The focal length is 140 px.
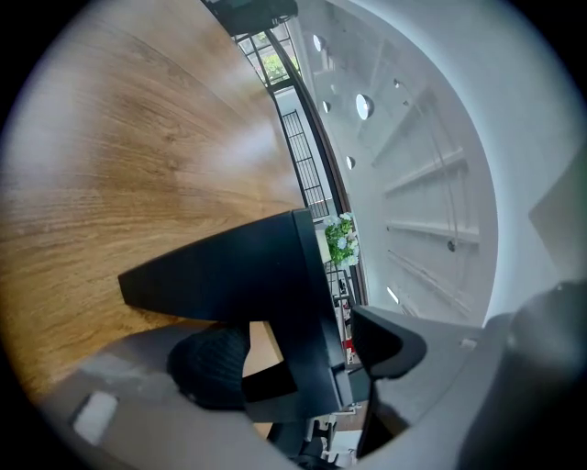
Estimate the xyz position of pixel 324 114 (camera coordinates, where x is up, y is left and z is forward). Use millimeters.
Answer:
(5555, -1226, 4977)

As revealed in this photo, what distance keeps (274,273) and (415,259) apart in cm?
537.5

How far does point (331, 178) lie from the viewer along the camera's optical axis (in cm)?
71.9

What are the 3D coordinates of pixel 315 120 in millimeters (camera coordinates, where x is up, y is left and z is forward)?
(701, -108, 684)

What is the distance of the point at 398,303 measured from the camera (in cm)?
444.5

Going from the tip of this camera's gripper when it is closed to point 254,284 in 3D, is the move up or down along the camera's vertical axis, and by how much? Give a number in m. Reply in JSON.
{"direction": "up", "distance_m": 0.024}

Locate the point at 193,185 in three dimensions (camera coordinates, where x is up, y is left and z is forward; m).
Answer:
(0.049, 0.099, 0.110)

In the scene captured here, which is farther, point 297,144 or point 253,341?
point 297,144

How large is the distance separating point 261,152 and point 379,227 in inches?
249.91

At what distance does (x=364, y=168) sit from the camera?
499.8cm

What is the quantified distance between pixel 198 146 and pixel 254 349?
238 mm

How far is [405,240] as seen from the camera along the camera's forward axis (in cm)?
415.1

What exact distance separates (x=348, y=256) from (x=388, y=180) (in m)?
5.532

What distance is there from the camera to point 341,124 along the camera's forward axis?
4648mm

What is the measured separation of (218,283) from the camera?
0.084m

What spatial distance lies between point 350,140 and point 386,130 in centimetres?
190.3

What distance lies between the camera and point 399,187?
388.5 centimetres

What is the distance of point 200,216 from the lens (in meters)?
0.114

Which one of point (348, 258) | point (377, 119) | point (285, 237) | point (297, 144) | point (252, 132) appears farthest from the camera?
point (297, 144)

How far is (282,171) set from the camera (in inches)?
16.86

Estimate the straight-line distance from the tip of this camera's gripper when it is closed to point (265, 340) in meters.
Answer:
0.104

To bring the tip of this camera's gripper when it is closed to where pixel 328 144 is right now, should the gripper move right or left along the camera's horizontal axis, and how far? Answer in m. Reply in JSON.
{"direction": "right", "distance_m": 0.174}

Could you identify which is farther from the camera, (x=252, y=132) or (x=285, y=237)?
(x=252, y=132)

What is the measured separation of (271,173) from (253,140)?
87 mm

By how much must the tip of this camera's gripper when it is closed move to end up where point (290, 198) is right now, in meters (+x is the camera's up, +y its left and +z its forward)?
(0.179, 0.029, 0.328)

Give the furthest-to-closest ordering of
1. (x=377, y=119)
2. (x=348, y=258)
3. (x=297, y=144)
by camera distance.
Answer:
(x=297, y=144)
(x=377, y=119)
(x=348, y=258)

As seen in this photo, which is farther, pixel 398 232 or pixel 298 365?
pixel 398 232
